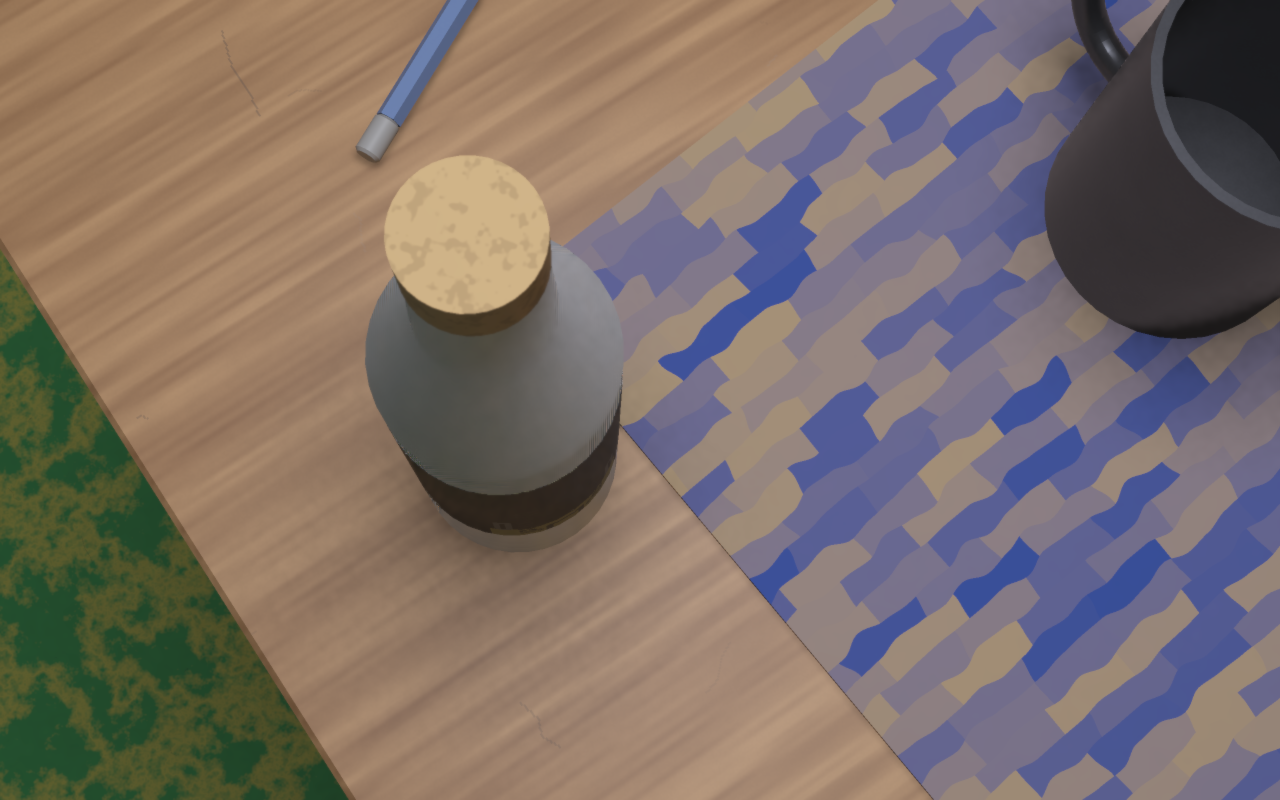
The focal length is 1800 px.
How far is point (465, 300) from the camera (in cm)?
32.4
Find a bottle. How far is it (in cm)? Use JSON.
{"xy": [495, 358], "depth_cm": 36.0}
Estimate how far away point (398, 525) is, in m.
0.548
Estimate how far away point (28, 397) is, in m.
1.511
